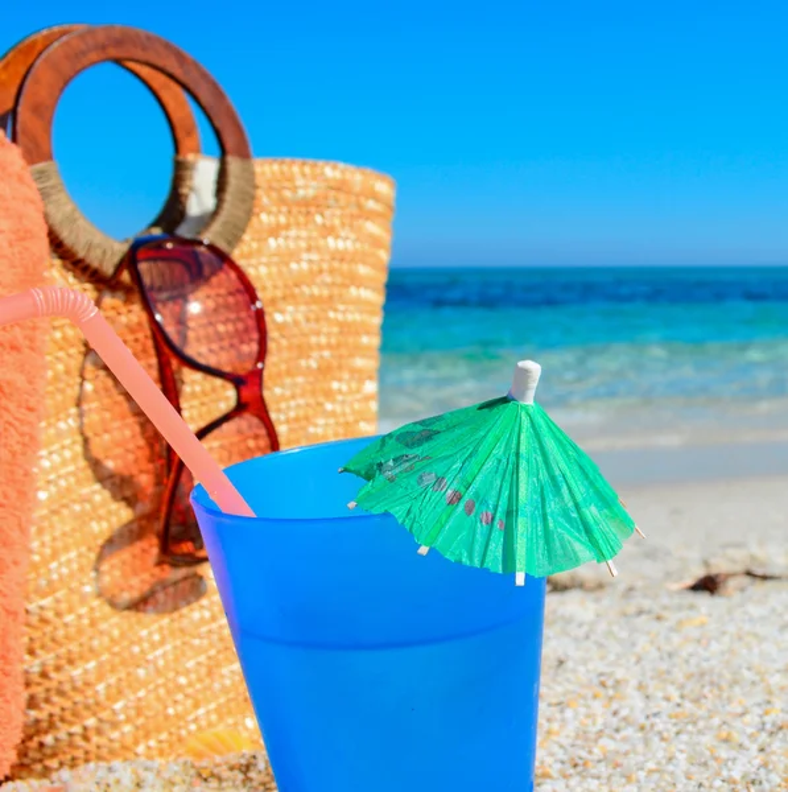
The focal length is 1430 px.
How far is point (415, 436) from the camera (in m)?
0.44
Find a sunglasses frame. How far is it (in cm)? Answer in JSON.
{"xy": [170, 386], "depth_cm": 56.2}
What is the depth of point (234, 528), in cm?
42.0
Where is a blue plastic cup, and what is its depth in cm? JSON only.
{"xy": [371, 639], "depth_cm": 42.4}
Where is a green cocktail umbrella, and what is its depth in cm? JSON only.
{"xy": [496, 487], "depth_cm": 41.5}
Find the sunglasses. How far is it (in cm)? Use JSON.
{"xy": [205, 345], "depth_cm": 58.2}
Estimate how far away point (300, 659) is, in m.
0.43
